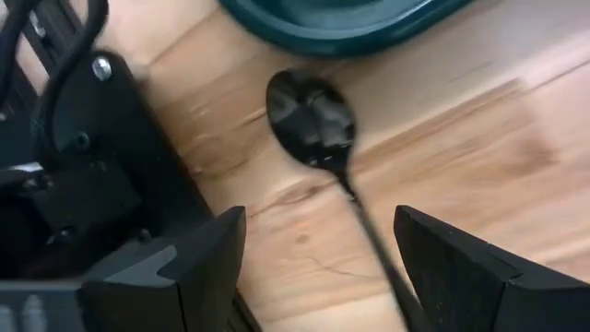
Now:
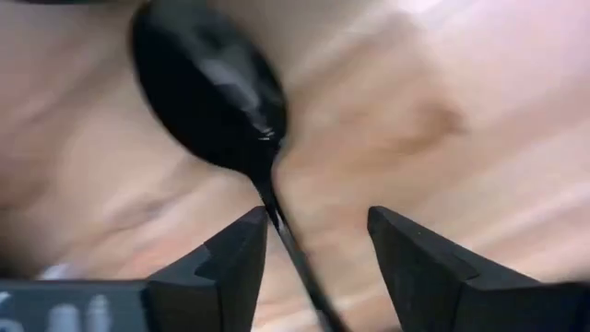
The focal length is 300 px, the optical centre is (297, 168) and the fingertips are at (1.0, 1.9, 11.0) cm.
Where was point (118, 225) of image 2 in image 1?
[284, 201]
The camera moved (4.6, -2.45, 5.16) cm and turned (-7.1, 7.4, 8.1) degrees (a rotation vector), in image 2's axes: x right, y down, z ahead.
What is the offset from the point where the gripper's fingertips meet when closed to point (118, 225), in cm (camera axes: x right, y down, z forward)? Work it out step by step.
Match in image 1: (284, 201)
Lens distortion: small
With the camera's turn undone = (284, 201) rotated by (7.1, -7.4, -8.1) degrees = (247, 168)
Parallax in x = 247 - 118 = 129 px
Pixels from centre = 247 - 297 = -50 px
Depth = (focal length * move right - pixels from centre * move ahead) / parallax = (300 * 4.6 - (-50) * 5.16) / 129 = (1380 - (-258)) / 129 = 1638 / 129 = 12.7 cm
Right of the camera: about -7.7 cm
Down from the camera: about 2.5 cm
From the fingertips = (right, down, depth) - fingertips = (-7.7, 2.5, 12.7) - (1.0, 1.9, 11.0) = (-8.7, 0.6, 1.7) cm
Between the fingers? no
